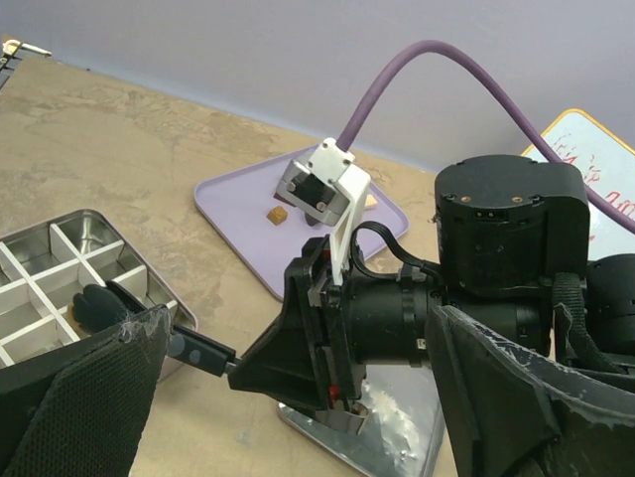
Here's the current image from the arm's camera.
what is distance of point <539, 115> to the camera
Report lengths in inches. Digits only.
31.7
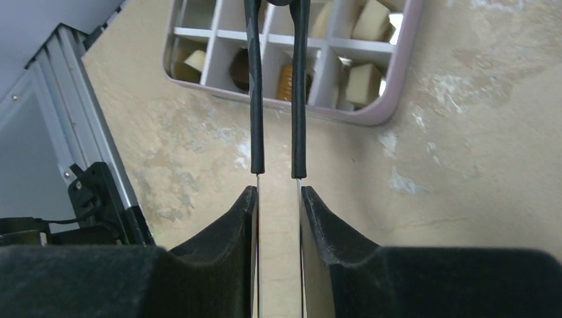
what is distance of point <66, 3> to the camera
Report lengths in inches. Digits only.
15.0
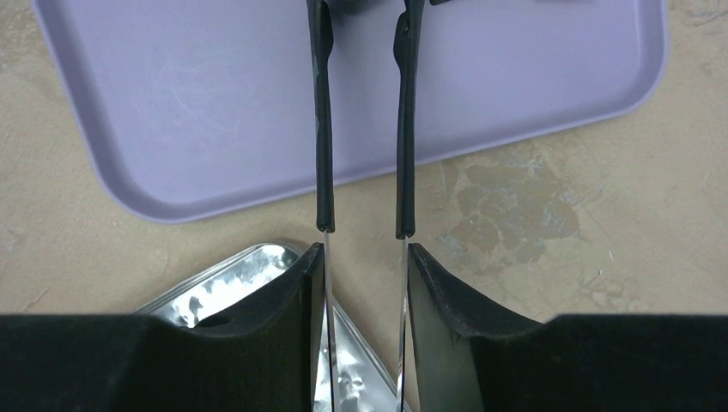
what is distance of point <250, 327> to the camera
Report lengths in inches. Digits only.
2.6
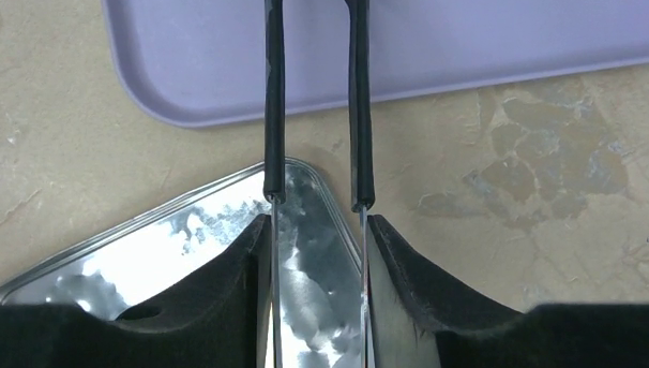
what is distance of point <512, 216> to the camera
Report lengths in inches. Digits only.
9.7
